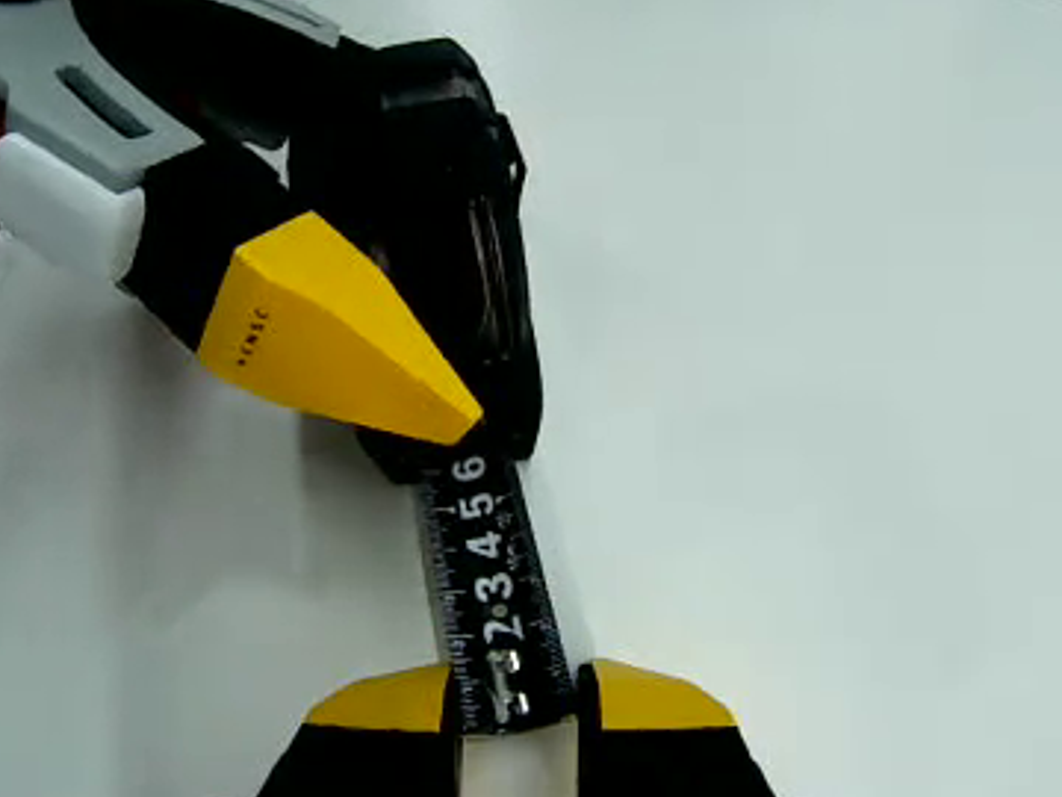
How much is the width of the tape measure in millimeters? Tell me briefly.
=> The estimated width of the tape measure is 22 mm.
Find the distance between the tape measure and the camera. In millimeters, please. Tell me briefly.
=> In camera coordinates, the tape measure has a depth of 114 mm.
